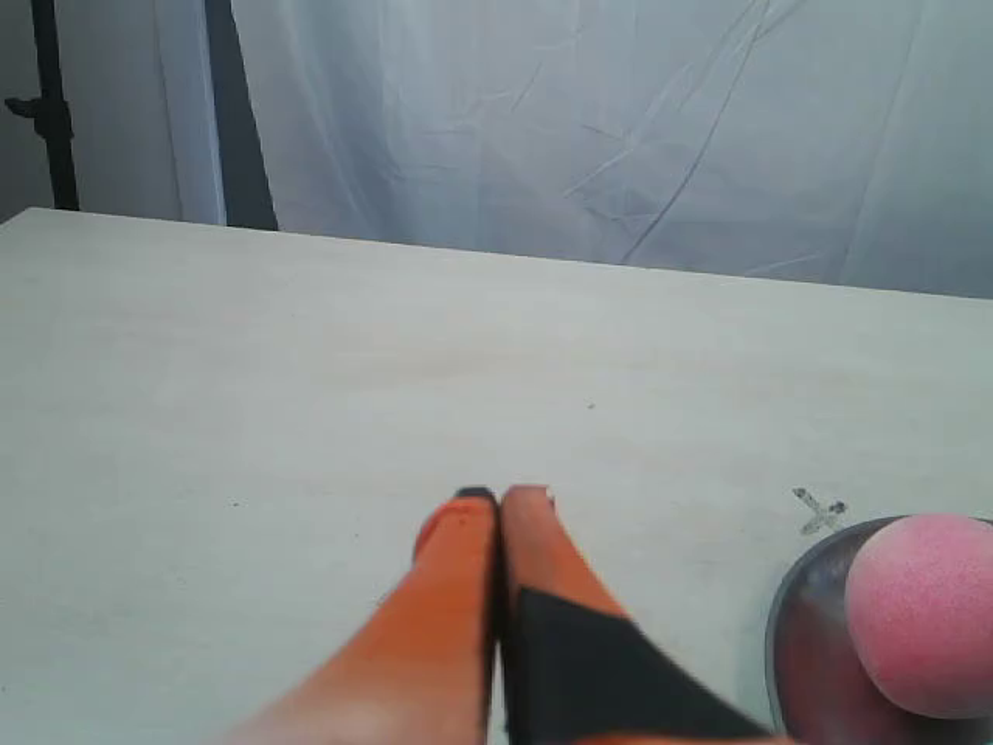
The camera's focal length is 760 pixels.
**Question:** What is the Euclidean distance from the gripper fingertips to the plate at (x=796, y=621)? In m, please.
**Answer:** The gap is 0.270m.

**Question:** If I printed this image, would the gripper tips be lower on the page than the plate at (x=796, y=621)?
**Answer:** No.

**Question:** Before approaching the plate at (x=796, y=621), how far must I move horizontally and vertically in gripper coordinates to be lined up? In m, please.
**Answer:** Go 0.131m right and 0.163m down.

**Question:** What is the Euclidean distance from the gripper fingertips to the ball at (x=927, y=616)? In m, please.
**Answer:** The gap is 0.242m.

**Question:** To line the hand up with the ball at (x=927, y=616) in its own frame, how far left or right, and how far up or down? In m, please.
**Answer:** Move the gripper 0.159m right and 0.126m down.

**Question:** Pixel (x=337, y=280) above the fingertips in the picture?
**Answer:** Yes.

